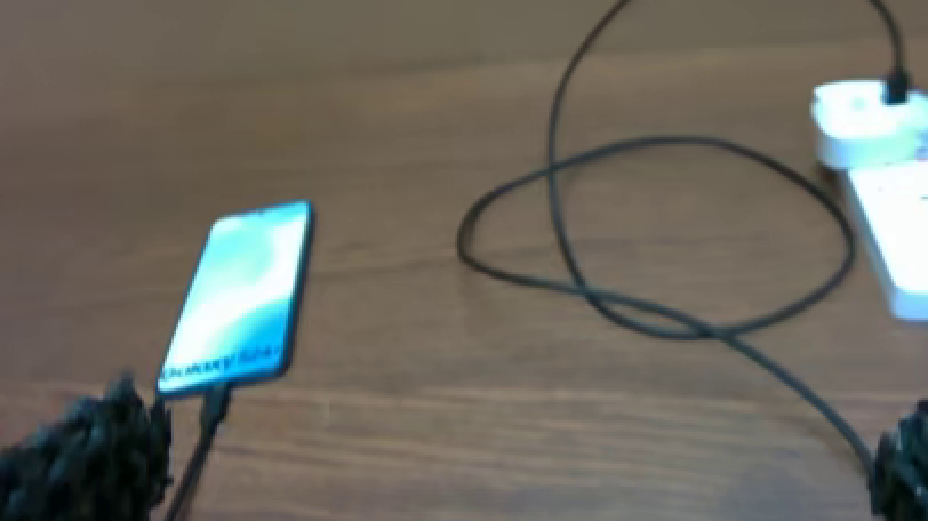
Query: Is the separation between the phone and the tool tip below 0.3 m? (Y/N)
Result: N.
